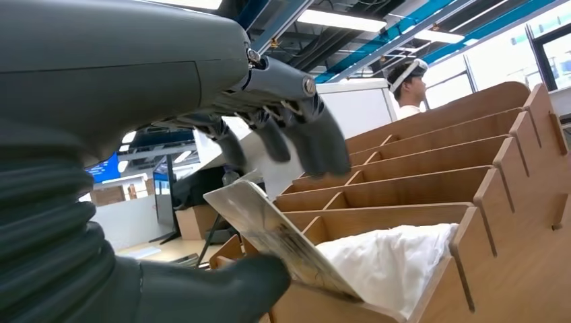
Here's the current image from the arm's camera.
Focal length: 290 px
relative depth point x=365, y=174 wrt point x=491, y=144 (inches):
2.6
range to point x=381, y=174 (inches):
7.7
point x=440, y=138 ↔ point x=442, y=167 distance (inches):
1.2
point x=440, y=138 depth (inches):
7.1
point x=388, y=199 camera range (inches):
6.6
